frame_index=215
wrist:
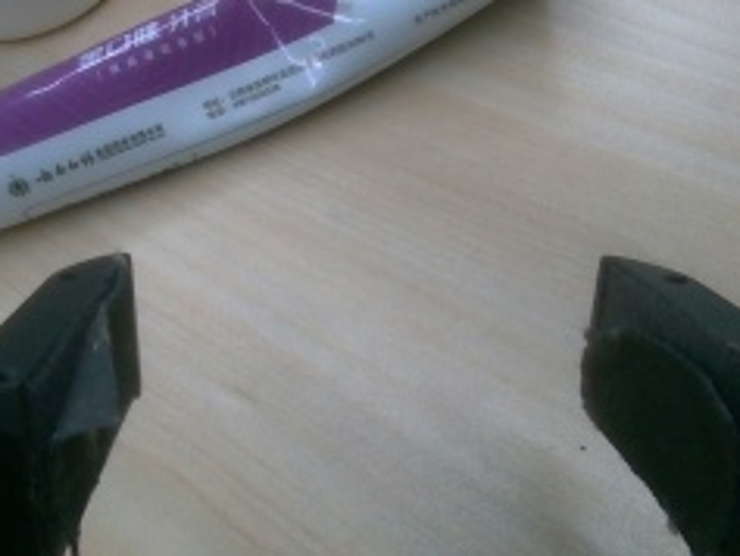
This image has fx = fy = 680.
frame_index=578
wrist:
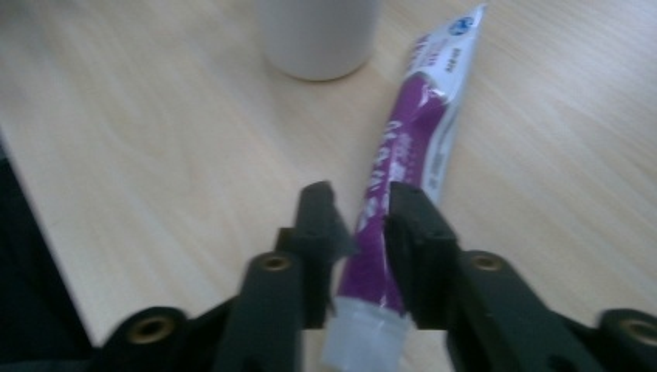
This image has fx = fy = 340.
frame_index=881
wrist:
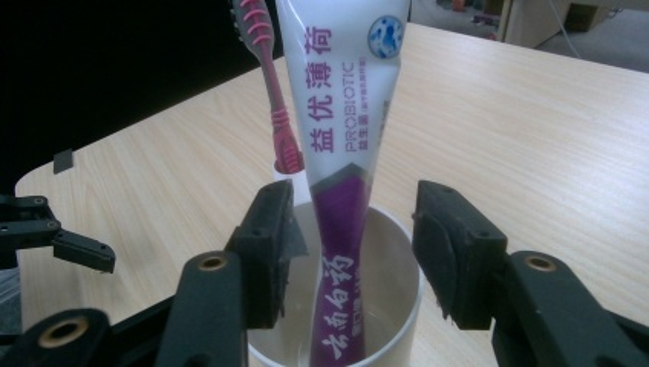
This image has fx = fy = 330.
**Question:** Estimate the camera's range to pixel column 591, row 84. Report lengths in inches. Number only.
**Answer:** 14.0

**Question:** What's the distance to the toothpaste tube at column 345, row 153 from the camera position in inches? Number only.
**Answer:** 4.4

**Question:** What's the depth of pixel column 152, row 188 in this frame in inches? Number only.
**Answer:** 13.3

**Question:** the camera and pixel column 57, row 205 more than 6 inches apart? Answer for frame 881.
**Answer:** Yes

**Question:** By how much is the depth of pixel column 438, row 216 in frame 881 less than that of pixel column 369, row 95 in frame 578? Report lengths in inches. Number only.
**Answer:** 4.3

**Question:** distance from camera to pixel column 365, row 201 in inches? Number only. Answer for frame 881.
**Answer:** 4.8

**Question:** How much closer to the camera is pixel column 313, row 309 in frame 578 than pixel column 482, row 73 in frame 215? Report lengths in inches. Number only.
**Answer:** 4.3

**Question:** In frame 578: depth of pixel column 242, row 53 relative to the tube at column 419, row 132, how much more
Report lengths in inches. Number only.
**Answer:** 2.3

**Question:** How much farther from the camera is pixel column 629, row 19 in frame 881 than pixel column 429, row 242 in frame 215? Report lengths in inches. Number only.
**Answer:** 66.0

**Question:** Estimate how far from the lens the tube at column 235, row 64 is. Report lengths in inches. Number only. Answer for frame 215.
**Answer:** 6.3

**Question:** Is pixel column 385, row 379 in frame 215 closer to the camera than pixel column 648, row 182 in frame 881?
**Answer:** Yes

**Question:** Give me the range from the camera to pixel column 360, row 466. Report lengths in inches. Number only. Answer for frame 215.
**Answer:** 5.2

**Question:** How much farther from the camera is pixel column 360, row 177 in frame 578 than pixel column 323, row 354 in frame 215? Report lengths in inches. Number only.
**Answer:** 1.0

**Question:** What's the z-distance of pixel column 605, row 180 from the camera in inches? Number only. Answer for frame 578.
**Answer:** 6.7

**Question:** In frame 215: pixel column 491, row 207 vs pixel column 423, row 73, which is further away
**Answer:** pixel column 423, row 73

